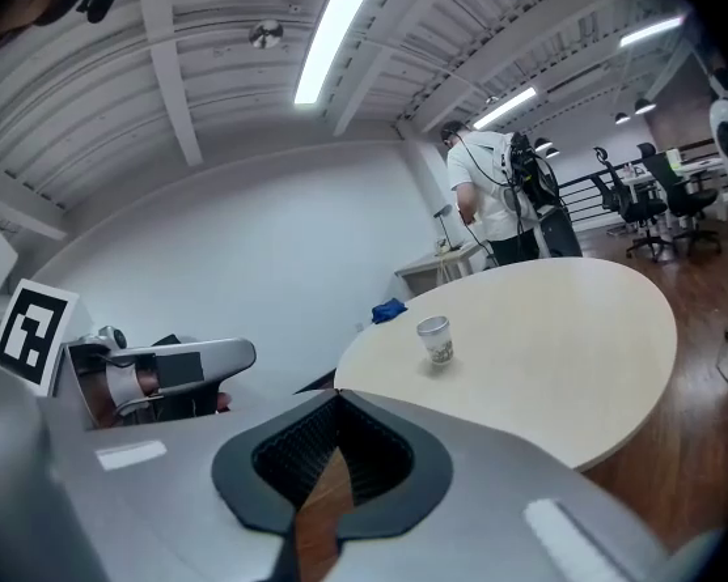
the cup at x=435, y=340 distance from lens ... 0.39 meters
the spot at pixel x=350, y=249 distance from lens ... 2.15 meters
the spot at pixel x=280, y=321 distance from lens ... 1.77 meters
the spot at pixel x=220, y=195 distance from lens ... 1.52 meters
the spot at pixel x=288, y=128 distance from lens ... 1.80 meters
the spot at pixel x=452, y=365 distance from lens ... 0.39 meters
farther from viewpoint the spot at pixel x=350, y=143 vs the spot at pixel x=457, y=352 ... the spot at pixel x=350, y=143
